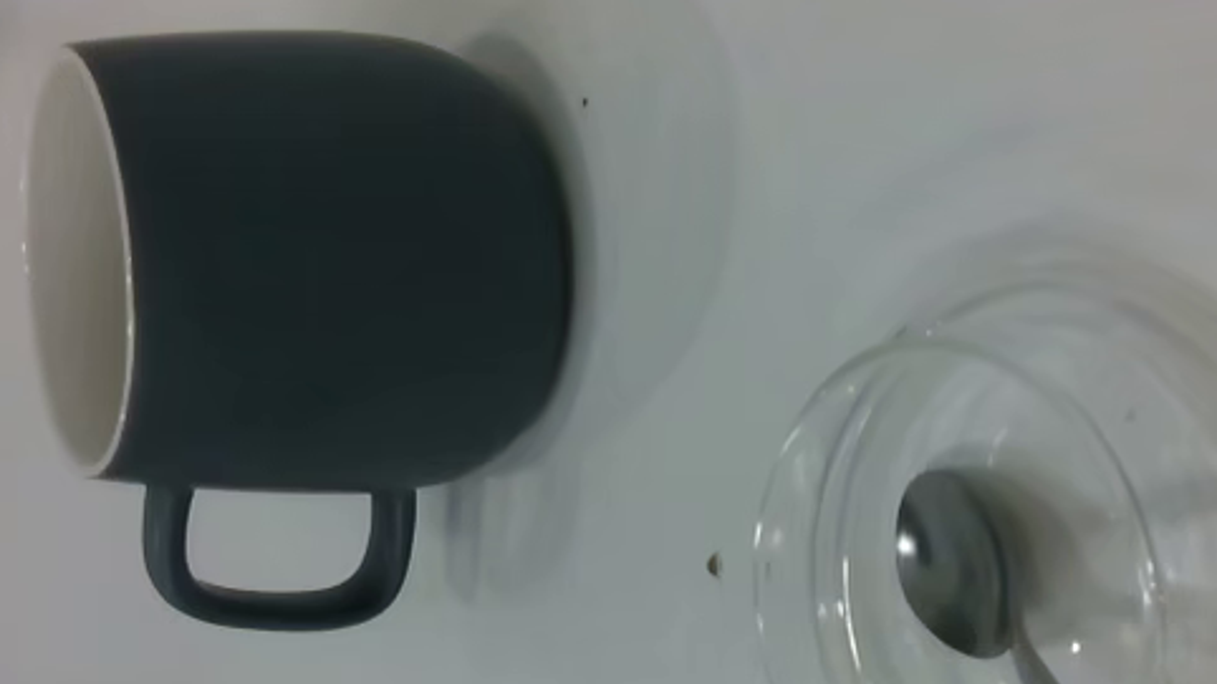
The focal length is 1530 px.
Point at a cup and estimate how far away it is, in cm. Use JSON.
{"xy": [296, 238], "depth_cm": 27.1}
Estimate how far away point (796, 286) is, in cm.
25.4
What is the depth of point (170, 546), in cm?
31.5
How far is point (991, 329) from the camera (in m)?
0.220
